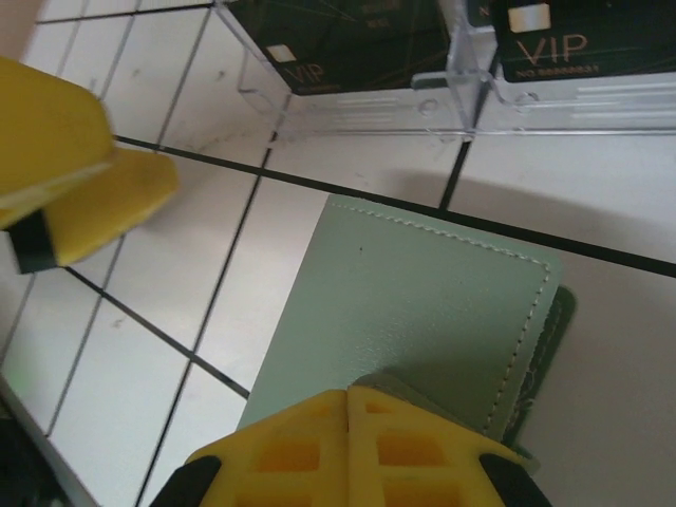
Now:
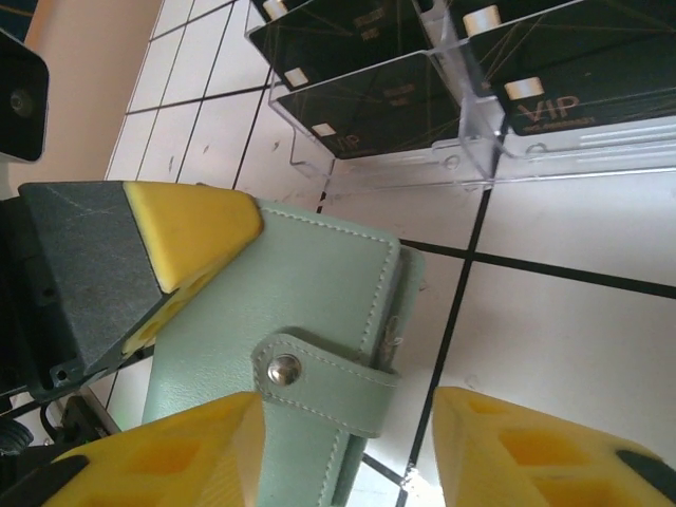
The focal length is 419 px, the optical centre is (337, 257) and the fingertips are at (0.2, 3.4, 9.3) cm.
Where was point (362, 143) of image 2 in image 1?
[326, 75]
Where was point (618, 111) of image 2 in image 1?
[627, 60]
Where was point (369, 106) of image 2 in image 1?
[341, 25]
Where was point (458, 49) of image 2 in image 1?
out of view
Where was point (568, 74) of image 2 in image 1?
[586, 3]
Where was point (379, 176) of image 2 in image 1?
[343, 118]
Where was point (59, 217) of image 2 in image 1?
out of view
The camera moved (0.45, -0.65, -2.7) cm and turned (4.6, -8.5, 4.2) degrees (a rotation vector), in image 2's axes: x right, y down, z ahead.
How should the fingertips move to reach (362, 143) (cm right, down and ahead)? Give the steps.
Same point in image 1: (326, 75)
Lens distortion: small
With the camera's turn undone = (326, 75) rotated by (-4.6, 8.5, -4.2) degrees = (376, 112)
Parallax in y = 112 - 143 = -31 px
Pixels from centre = 112 - 257 = -145 px
Depth = (focal length * move down - pixels from centre * move ahead) / parallax = (419 * (-0.65) - (-145) * (-2.7)) / (-31) = (-272.35 - 391.5) / (-31) = -663.85 / (-31) = 21.4 cm
Right of the camera = (x - centre x) * depth / focal length = (362 - 337) * 21.4 / 419 = 1.3 cm
Down from the camera = (y - centre y) * depth / focal length = (143 - 257) * 21.4 / 419 = -5.8 cm
Offset = (right, down, depth) - fingertips = (1.3, -5.8, 21.4) - (0.2, 3.4, 9.3) = (1.1, -9.2, 12.1) cm
Between the fingers? no
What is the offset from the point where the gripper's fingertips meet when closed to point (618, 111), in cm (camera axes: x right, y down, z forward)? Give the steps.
Same point in image 1: (627, 60)
Lens distortion: small
With the camera's turn undone = (627, 60) rotated by (-4.6, 8.5, -4.2) degrees = (700, 54)
Parallax in x = 700 - 618 = 82 px
Pixels from centre = 700 - 337 = 363 px
Depth = (focal length * move right - pixels from centre * move ahead) / parallax = (419 * 0.45 - 363 * (-2.7)) / 82 = (188.55 - (-980.1)) / 82 = 1168.65 / 82 = 14.3 cm
Right of the camera: about 9.7 cm
Down from the camera: about -5.1 cm
Offset = (right, down, depth) - fingertips = (9.7, -5.1, 14.3) - (0.2, 3.4, 9.3) = (9.5, -8.5, 5.0) cm
Between the fingers? no
